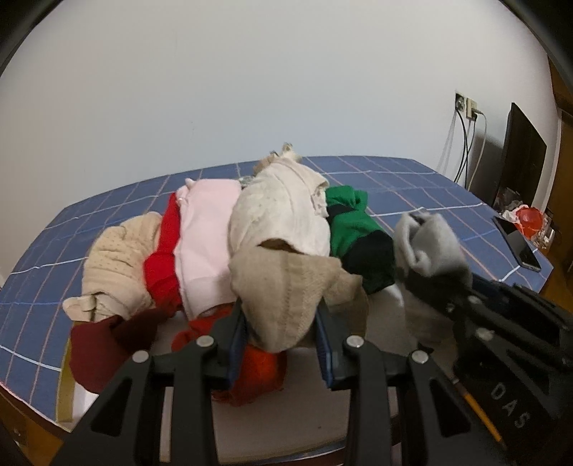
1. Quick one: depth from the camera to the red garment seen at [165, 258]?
0.16 m.
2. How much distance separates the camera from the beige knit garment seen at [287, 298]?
Maybe 0.09 m.
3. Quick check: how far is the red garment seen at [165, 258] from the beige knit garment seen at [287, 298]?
Close to 0.12 m.
